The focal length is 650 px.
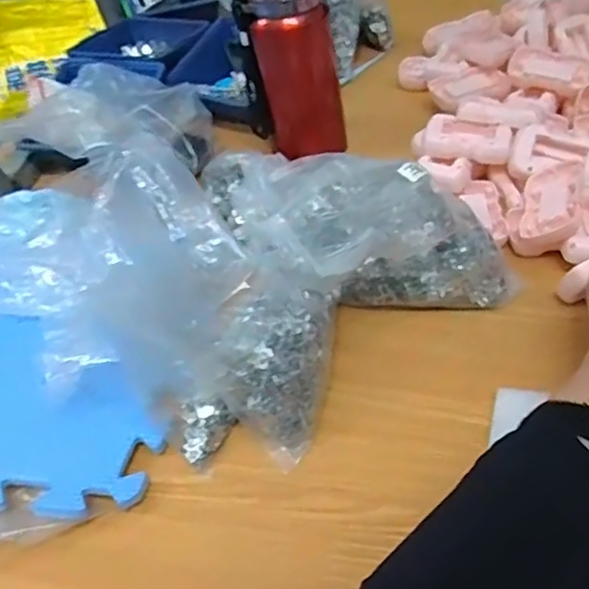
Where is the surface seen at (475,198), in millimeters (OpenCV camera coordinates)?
(178, -93, 625)

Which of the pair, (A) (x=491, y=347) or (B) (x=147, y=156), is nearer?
(B) (x=147, y=156)

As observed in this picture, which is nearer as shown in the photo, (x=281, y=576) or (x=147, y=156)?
(x=281, y=576)

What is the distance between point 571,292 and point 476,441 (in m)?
0.158

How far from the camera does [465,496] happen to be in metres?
0.304

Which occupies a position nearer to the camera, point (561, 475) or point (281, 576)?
point (561, 475)

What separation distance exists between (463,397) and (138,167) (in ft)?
0.941

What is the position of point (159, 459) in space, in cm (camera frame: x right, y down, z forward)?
(-9.5, 12.2, 49.4)

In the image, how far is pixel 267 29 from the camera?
0.647 metres

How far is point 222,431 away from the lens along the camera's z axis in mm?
492

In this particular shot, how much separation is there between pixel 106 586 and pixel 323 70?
19.72 inches

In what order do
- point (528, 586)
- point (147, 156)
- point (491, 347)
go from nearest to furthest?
point (528, 586) < point (147, 156) < point (491, 347)

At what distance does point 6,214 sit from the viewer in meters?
0.683

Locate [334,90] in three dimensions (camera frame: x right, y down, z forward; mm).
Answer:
(46, -209, 698)

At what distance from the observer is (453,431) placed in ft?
1.562

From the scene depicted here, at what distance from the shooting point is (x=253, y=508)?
0.451 metres

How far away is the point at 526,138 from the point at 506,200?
0.199ft

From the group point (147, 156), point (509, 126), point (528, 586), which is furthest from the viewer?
point (509, 126)

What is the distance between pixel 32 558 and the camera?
1.532 feet

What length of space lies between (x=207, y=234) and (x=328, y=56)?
0.978 ft

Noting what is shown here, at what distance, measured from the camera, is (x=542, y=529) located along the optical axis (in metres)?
0.290

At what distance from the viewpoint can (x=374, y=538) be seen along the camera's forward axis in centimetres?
41.8

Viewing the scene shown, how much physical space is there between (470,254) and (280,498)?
0.238 m
